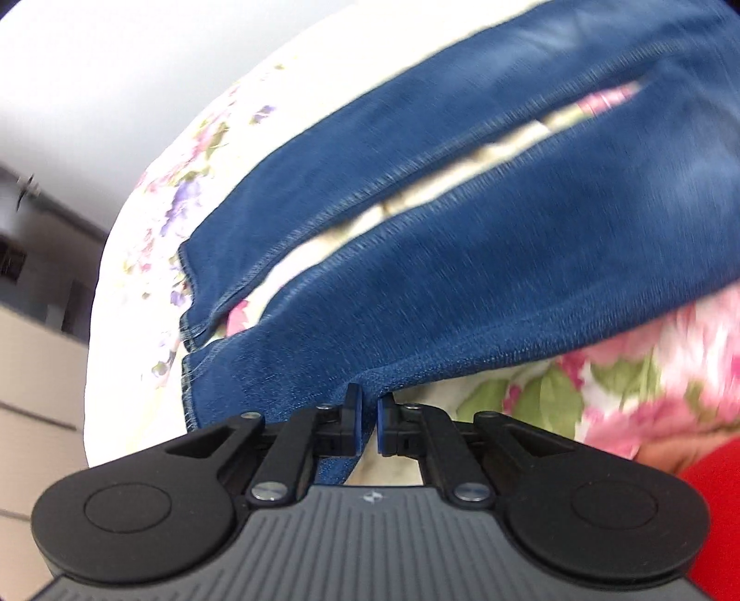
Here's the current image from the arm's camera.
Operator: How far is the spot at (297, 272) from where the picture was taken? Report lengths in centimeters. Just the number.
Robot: 25
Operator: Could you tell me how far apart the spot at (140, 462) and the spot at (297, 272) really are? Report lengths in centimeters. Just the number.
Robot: 20
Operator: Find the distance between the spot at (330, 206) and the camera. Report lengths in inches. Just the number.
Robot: 11
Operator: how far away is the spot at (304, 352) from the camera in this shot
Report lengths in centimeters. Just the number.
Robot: 21
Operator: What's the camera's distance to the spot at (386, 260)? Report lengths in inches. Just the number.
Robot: 8
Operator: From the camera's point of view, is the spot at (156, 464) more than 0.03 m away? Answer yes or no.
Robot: Yes
